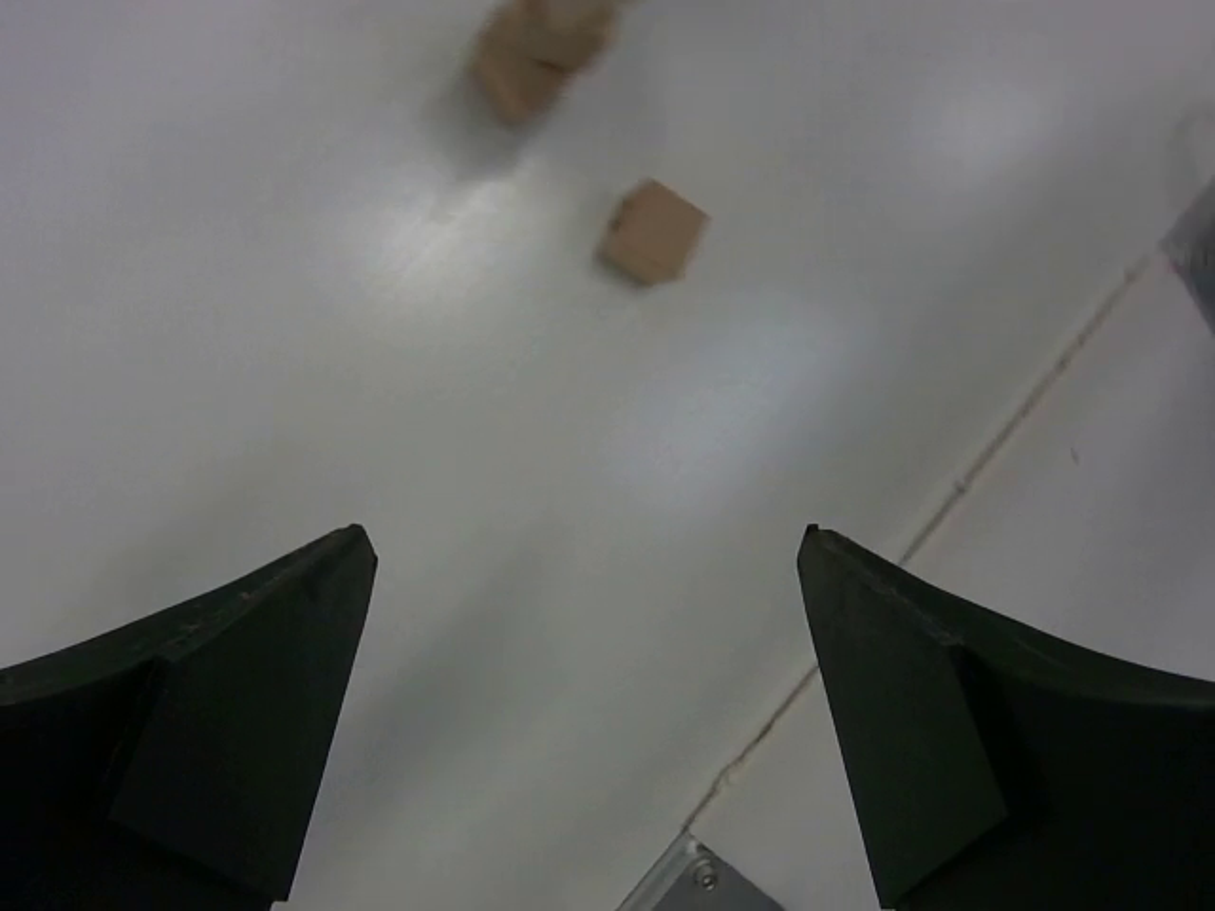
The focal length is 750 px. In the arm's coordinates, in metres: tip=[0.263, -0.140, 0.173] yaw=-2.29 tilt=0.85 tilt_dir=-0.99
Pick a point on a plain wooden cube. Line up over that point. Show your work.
Plain wooden cube: pixel (652, 238)
Going straight down, the gripper lands at: (479, 478)
Error right in the picture ≈ 0.067 m
Error up in the picture ≈ 0.098 m
Picture right, in the arm's axes = (cos(yaw), sin(yaw)) = (cos(-2.29), sin(-2.29)) = (-0.659, -0.752)
Picture up, in the arm's axes = (-sin(yaw), cos(yaw)) = (0.752, -0.659)
Move = error right × picture right + error up × picture up = 0.067 × (-0.659, -0.752) + 0.098 × (0.752, -0.659) = (0.030, -0.115) m
New position = tip + move = (0.263, -0.140) + (0.030, -0.115) = (0.293, -0.255) m
Distance to move = √(0.030² + (-0.115)²) = 0.119 m
Lined up already (within 0.02 m)? 0.119 ≥ 0.02, so no
